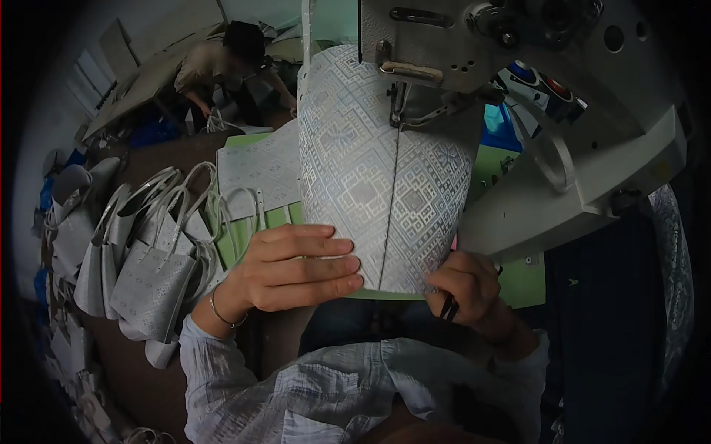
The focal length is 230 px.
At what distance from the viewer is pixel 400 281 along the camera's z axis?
0.19m

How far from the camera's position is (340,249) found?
0.615ft

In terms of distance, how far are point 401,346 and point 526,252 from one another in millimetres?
581

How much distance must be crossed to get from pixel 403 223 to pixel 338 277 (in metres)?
0.07

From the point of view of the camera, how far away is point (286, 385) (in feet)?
0.70

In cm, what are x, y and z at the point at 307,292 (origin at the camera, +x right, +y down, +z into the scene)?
(-4.3, 5.6, 17.1)

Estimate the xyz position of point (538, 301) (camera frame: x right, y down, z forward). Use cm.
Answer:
(61.7, 27.8, 58.1)

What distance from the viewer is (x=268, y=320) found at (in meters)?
1.29

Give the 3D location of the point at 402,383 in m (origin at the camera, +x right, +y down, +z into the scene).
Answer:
(0.052, 0.206, 0.232)

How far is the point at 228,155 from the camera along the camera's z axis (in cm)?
67.1

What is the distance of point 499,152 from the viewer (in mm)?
721

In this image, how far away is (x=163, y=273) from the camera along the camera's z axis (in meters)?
0.47

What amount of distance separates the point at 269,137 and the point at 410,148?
69.5 cm

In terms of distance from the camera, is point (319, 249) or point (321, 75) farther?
point (321, 75)

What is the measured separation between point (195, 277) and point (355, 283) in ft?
2.05

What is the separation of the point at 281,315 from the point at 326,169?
4.654 feet

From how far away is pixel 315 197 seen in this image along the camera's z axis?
211mm

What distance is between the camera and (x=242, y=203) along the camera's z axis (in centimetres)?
65.6

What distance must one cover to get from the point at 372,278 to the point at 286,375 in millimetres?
189
